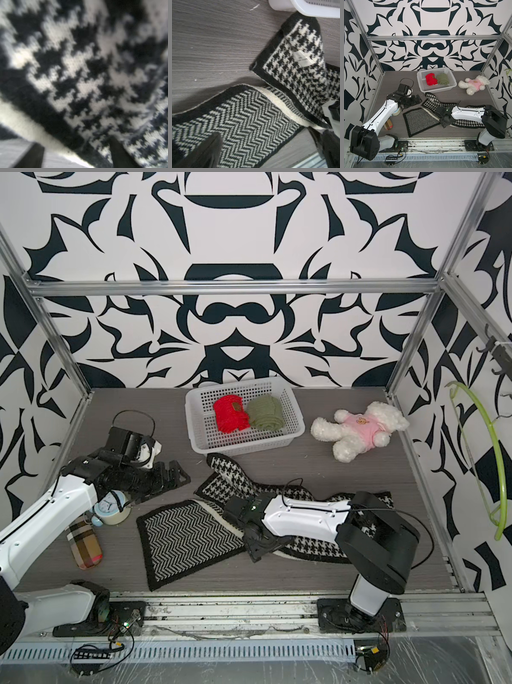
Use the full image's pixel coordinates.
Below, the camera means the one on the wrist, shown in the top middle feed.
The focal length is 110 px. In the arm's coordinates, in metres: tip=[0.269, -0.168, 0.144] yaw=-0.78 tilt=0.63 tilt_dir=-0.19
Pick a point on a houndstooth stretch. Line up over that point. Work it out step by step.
Houndstooth stretch: pixel (298, 62)
Spot straight below the gripper: (235, 99)
Gap right in the image: about 0.145 m
Gap up in the image: about 0.061 m
Image right, in the arm's axes = (cos(yaw), sin(yaw)) = (cos(-0.78), sin(-0.78)) = (0.711, -0.703)
Image up, in the arm's axes = (-sin(yaw), cos(yaw)) = (0.703, 0.711)
Move = gap right * image right + gap up * image up = 0.145 * (0.711, -0.703) + 0.061 * (0.703, 0.711) = (0.146, -0.059) m
Target = tip + move = (0.269, -0.168) + (0.146, -0.059) = (0.415, -0.227) m
Distance to move = sqrt(0.146^2 + (-0.059)^2) = 0.157 m
Lined up already (within 0.02 m)? 0.157 >= 0.02, so no
